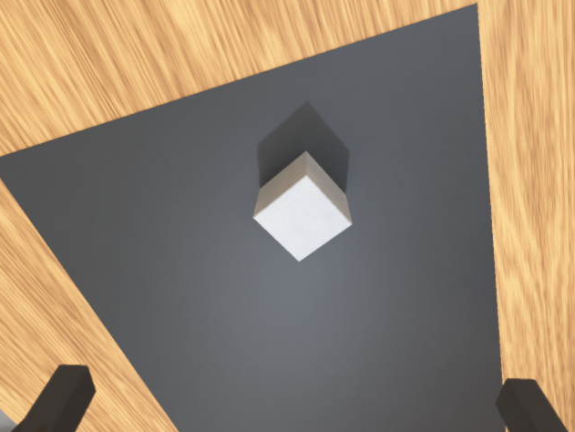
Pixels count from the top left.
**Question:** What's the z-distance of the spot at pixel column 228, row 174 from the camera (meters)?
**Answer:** 0.197 meters

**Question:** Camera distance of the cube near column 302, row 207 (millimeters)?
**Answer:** 169 millimeters

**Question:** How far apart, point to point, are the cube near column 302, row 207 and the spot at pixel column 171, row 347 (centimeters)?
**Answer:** 15.3 centimeters

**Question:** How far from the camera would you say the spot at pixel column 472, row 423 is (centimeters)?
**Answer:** 28.5 centimeters

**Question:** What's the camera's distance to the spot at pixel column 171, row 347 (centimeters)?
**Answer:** 25.8 centimeters

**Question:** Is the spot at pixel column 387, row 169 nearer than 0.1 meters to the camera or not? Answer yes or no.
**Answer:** no

